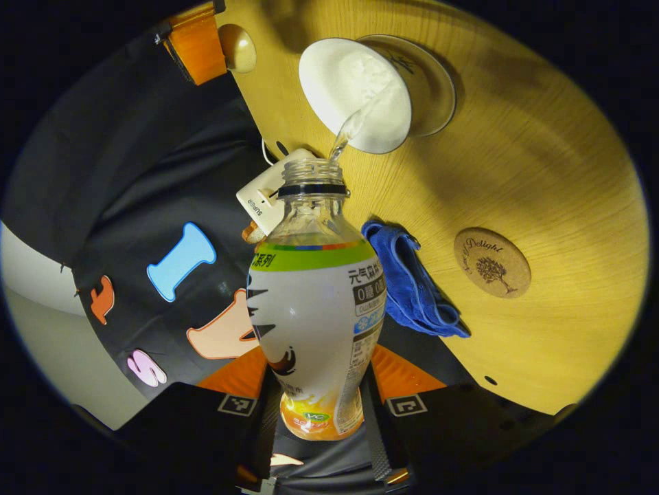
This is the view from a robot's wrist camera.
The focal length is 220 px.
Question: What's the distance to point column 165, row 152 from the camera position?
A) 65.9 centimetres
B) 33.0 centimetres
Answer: A

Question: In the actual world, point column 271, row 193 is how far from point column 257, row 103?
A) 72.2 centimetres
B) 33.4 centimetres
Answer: B

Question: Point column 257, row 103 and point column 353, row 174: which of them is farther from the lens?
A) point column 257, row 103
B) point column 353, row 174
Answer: A

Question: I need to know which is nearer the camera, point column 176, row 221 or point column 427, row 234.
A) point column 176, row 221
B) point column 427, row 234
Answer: B

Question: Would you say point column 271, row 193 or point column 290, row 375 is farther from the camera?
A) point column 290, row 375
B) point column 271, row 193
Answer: B

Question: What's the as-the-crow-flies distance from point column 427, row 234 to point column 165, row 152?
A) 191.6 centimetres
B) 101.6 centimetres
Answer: B

